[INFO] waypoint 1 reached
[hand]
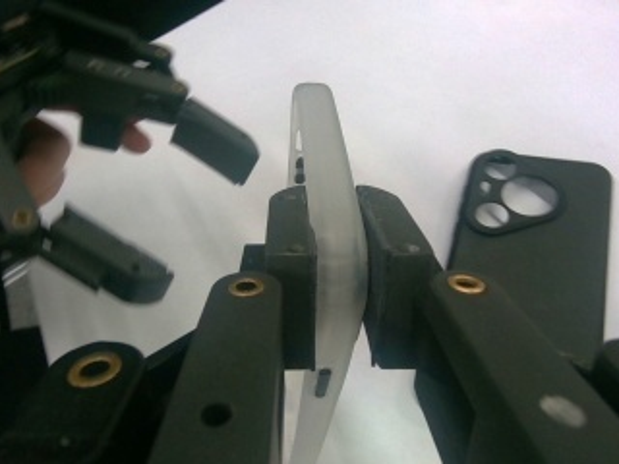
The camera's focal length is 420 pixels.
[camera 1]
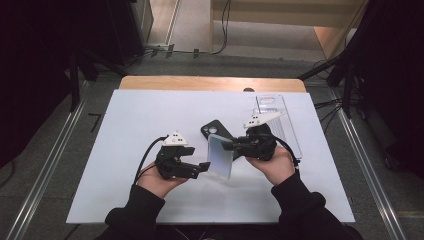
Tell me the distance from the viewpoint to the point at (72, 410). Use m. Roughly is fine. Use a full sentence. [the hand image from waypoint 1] The camera sees the point at (72, 410) at a depth of 0.05 m.
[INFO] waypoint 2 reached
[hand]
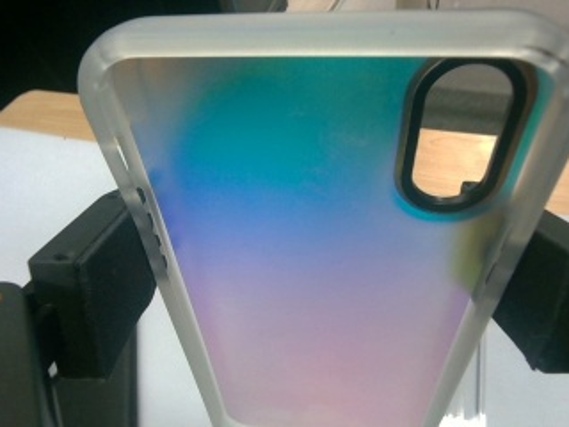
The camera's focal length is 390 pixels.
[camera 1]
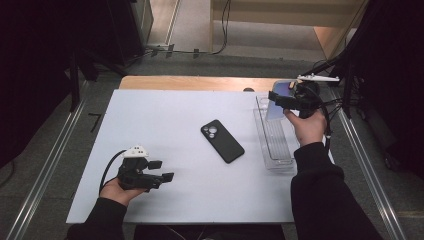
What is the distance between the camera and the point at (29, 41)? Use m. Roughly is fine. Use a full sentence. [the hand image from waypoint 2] From the lens, the point at (29, 41) is about 1.26 m away.
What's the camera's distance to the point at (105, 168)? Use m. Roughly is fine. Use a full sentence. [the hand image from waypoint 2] The distance between the camera and the point at (105, 168) comes out to 0.41 m.
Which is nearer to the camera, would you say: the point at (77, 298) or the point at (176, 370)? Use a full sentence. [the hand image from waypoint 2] Of the point at (77, 298) and the point at (176, 370), the one in front from the camera's view is the point at (77, 298).
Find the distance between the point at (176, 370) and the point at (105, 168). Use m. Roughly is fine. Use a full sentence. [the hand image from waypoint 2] The 3D distance between the point at (176, 370) and the point at (105, 168) comes to 0.25 m.
